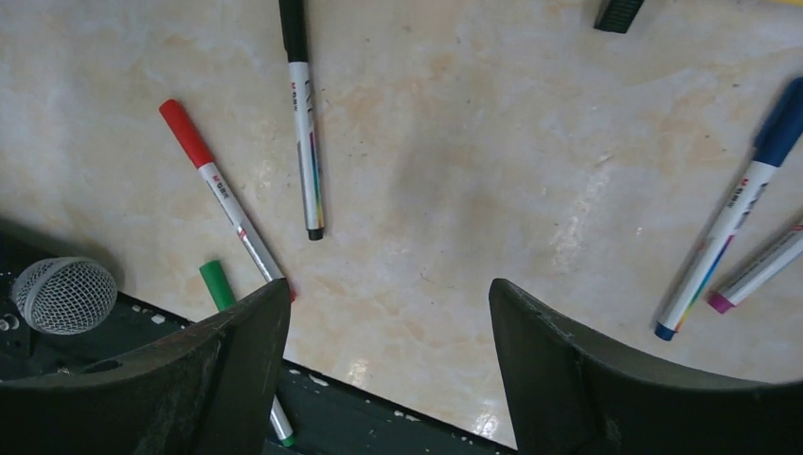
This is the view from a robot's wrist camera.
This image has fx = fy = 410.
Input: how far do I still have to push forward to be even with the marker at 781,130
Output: 3.0 inches
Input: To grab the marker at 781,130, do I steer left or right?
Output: Right
